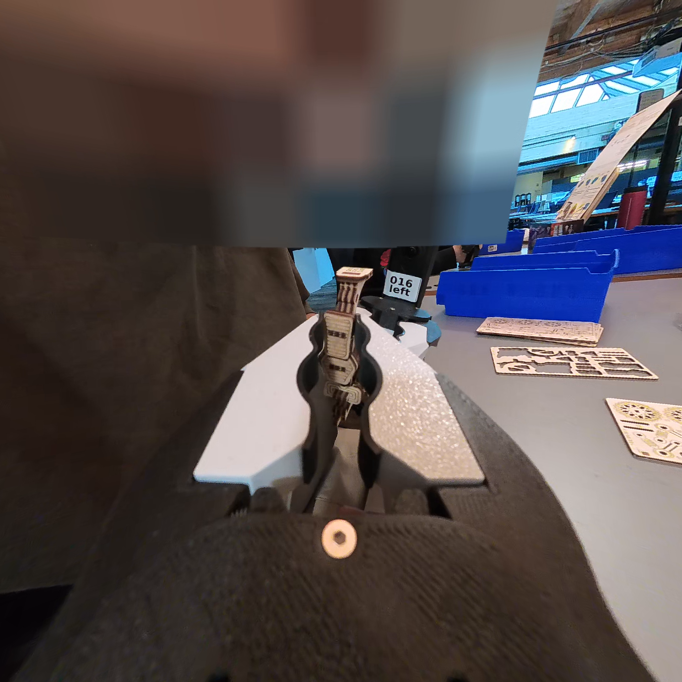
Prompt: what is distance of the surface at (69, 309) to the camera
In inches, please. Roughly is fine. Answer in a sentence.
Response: The surface at (69, 309) has a depth from the camera of 6 in.

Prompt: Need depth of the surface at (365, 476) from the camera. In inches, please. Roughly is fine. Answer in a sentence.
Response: From the lens, the surface at (365, 476) is about 10 in away.

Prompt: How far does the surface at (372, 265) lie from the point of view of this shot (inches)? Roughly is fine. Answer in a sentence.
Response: The z-distance from the camera to the surface at (372, 265) is 45 in.

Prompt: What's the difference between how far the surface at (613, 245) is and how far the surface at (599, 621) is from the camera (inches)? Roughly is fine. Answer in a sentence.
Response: How much farther the surface at (613, 245) is than the surface at (599, 621) from the camera: 27 in.

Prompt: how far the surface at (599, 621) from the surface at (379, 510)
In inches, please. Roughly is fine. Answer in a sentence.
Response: Measured in 3D, the distance from the surface at (599, 621) to the surface at (379, 510) is 8 in.

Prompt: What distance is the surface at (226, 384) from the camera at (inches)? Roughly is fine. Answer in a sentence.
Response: The surface at (226, 384) lies at roughly 3 in from the camera.

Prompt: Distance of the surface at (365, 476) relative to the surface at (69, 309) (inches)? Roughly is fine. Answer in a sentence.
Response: From the surface at (69, 309) to the surface at (365, 476) it is 10 in.

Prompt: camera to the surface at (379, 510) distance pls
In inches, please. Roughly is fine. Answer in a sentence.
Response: The camera is separated from the surface at (379, 510) by 9 in.

